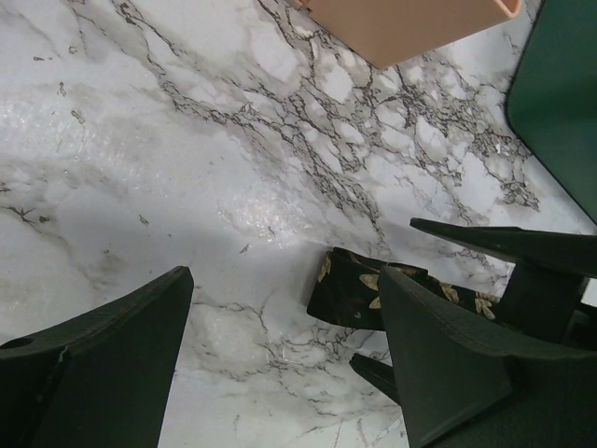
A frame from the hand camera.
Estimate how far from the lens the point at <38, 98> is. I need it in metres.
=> 0.155 m
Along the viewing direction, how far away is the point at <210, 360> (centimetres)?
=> 20.5 cm
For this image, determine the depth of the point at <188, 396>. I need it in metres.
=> 0.201 m
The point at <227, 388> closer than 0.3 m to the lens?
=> yep
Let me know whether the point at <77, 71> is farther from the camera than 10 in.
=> nope
